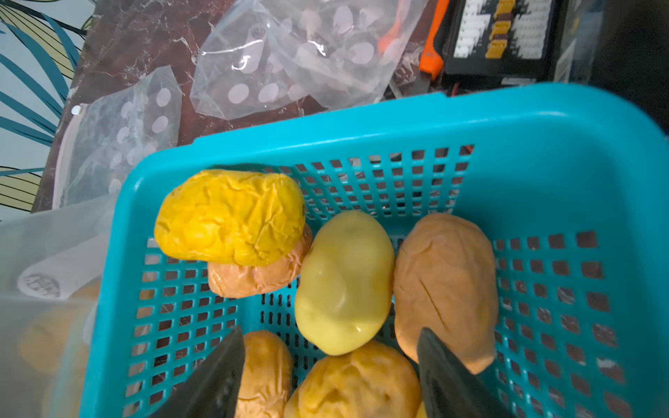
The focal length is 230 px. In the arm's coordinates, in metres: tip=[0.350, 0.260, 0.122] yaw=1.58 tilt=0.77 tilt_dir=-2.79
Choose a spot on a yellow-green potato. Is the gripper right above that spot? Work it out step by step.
Yellow-green potato: pixel (345, 292)
Where the gripper would land: (356, 316)
Offset right in the picture ≈ -0.006 m
Offset up in the picture ≈ 0.013 m
Picture right, in the arm's axes = (cos(yaw), sin(yaw)) = (cos(1.58), sin(1.58)) = (-0.009, 1.000)
Picture up, in the arm's axes = (-sin(yaw), cos(yaw)) = (-1.000, -0.009)
Move = offset right × picture right + offset up × picture up = -0.006 × (-0.009, 1.000) + 0.013 × (-1.000, -0.009) = (-0.013, -0.006) m
Goal = tip + move = (0.350, 0.260) + (-0.013, -0.006) = (0.337, 0.254) m
Length of the move = √((-0.013)² + (-0.006)²) = 0.014 m
Lined up (within 0.02 m)? 0.014 < 0.02, so yes
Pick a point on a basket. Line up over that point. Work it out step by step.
Basket: pixel (542, 161)
Where the gripper would land: (356, 316)
Offset right in the picture ≈ 0.088 m
Offset up in the picture ≈ 0.067 m
Picture right, in the arm's axes = (cos(yaw), sin(yaw)) = (cos(1.58), sin(1.58)) = (-0.009, 1.000)
Picture up, in the arm's axes = (-sin(yaw), cos(yaw)) = (-1.000, -0.009)
Move = offset right × picture right + offset up × picture up = 0.088 × (-0.009, 1.000) + 0.067 × (-1.000, -0.009) = (-0.068, 0.087) m
Goal = tip + move = (0.350, 0.260) + (-0.068, 0.087) = (0.282, 0.347) m
Length of the move = √((-0.068)² + 0.087²) = 0.110 m
Lined up before the move (within 0.02 m)? 0.110 ≥ 0.02, so no
